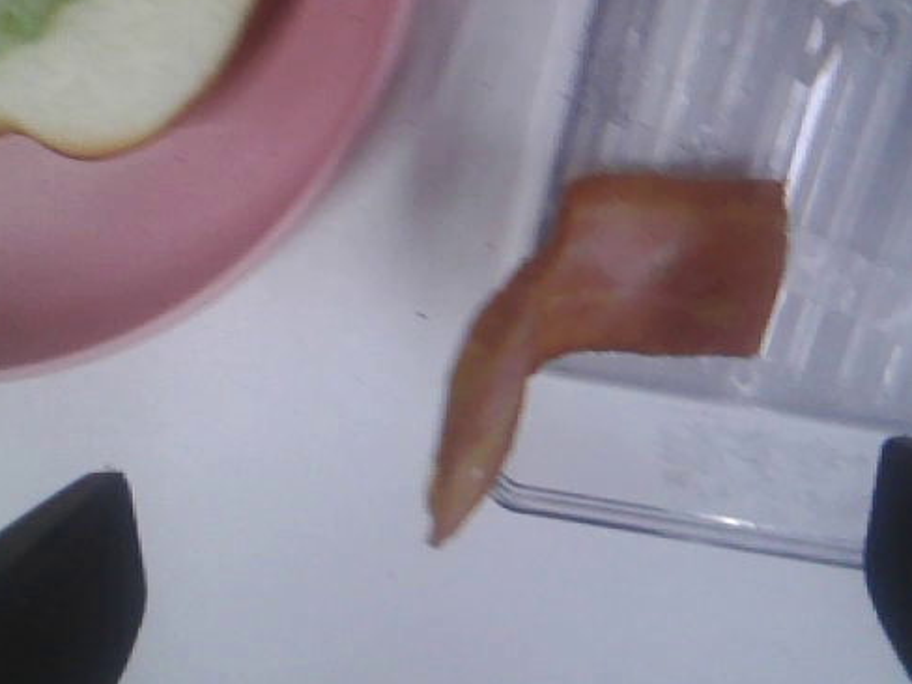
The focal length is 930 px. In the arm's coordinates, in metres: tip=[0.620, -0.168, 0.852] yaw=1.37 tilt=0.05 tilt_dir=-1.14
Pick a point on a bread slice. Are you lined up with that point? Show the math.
Bread slice: at (128, 53)
Going straight down, the gripper lands at: (492, 417)
Error right in the picture ≈ -0.071 m
Error up in the picture ≈ 0.046 m
Picture right, in the arm's axes = (cos(yaw), sin(yaw)) = (cos(1.37), sin(1.37)) = (0.199, 0.980)
Picture up, in the arm's axes = (-sin(yaw), cos(yaw)) = (-0.980, 0.199)
Move = error right · picture right + error up · picture up = -0.071 · (0.199, 0.980) + 0.046 · (-0.980, 0.199) = (-0.059, -0.060) m
New position = tip + move = (0.620, -0.168) + (-0.059, -0.060) = (0.561, -0.228) m
Length of the move = √((-0.059)² + (-0.060)²) = 0.084 m
Lined up (within 0.02 m)? 0.084 ≥ 0.02, so no
